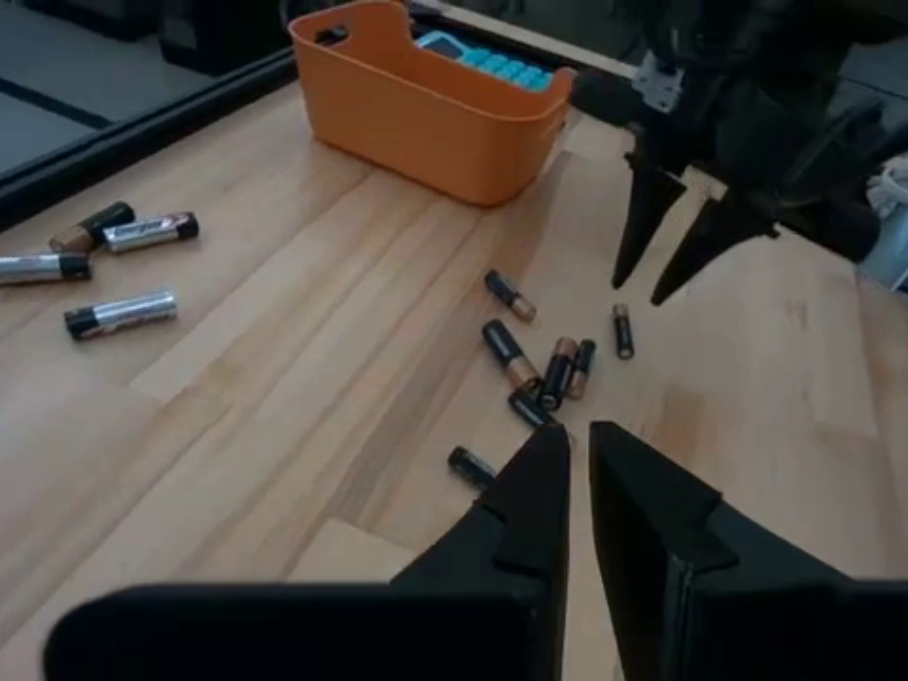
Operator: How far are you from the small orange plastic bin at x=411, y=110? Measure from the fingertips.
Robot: 0.373 metres
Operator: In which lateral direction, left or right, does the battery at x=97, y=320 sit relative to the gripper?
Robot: left
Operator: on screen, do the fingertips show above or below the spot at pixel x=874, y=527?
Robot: above
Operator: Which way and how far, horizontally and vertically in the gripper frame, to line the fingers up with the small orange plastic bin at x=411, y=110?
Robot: 0.083 metres left, 0.064 metres up
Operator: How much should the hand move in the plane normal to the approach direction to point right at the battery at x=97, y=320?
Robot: 0.218 metres left, 0.036 metres down
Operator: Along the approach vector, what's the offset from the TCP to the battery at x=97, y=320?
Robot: 0.191 metres
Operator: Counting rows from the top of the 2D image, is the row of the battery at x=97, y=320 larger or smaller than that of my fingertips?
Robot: smaller
